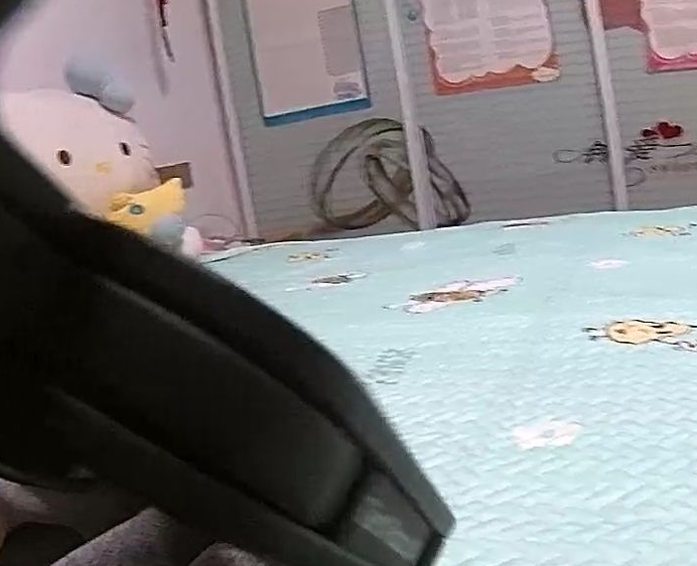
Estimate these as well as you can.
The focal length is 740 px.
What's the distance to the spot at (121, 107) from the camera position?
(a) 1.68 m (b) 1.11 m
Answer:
(a)
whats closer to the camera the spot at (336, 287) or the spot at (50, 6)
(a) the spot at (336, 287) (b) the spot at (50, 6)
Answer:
(a)
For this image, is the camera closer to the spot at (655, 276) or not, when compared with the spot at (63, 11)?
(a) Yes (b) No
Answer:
(a)
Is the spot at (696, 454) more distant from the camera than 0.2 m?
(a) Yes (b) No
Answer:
(a)
